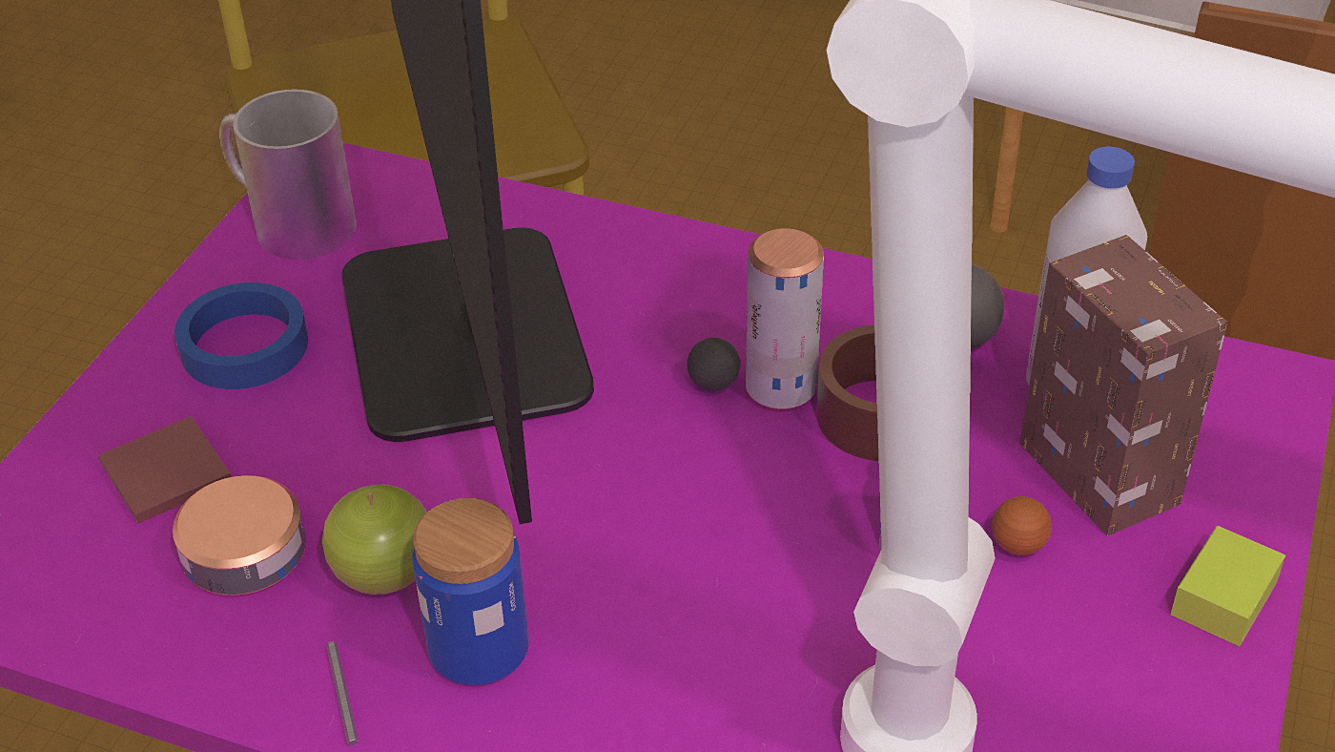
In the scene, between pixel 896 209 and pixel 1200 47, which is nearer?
pixel 1200 47

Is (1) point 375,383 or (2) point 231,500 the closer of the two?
(2) point 231,500

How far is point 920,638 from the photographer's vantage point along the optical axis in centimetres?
98.1

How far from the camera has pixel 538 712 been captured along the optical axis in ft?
3.686

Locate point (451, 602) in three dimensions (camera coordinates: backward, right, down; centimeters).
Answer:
(-107.9, -13.0, 13.7)

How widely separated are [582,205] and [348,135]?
101.1 centimetres

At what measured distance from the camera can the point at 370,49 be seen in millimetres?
2592

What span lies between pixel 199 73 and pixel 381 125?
109.0 cm

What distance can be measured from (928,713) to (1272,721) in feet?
0.764

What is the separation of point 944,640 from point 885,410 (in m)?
0.152

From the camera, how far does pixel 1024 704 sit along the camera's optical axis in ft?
3.680

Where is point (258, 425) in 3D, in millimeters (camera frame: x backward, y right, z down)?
(-1319, -301, 36)

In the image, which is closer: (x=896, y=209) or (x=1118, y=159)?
(x=896, y=209)

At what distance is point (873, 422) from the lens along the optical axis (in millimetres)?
1256

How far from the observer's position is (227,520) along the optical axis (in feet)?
3.940

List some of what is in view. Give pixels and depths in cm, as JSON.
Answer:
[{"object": "can", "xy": [239, 534], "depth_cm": 119.1}]

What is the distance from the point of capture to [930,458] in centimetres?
90.7

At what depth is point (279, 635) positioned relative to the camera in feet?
3.848
